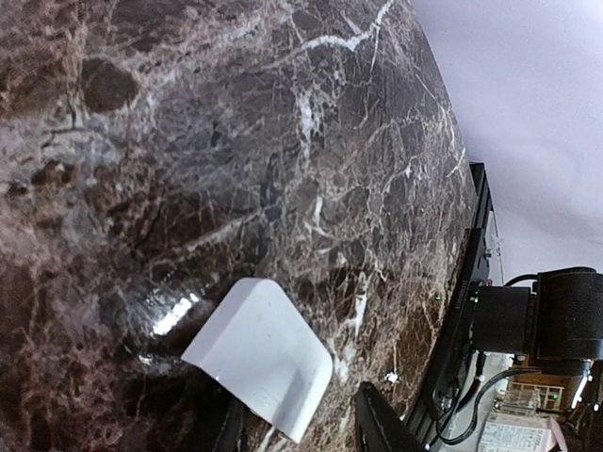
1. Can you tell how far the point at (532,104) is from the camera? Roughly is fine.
about 297 millimeters
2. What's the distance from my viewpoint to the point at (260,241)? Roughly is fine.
about 107 millimeters
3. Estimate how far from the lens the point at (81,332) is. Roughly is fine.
about 64 millimeters
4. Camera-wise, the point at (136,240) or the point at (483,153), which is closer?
the point at (136,240)
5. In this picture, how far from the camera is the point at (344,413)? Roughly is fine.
about 139 millimeters
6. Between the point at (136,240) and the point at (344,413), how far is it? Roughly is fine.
about 126 millimeters
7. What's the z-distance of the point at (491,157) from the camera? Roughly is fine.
about 379 millimeters
